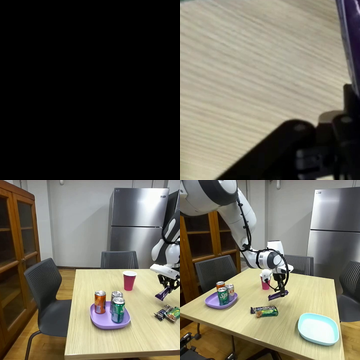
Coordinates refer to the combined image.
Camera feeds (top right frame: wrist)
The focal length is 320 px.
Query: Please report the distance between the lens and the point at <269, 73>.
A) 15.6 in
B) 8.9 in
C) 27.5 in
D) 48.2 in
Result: B)
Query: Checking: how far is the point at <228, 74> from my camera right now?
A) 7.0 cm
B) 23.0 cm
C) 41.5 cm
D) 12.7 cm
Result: B)
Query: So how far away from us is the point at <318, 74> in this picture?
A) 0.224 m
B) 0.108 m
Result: A)
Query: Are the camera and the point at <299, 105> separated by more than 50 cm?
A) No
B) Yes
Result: A)
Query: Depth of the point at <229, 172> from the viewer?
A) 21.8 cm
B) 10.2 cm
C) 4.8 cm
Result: B)
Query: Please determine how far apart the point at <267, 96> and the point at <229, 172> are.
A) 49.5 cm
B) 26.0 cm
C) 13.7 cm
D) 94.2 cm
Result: C)
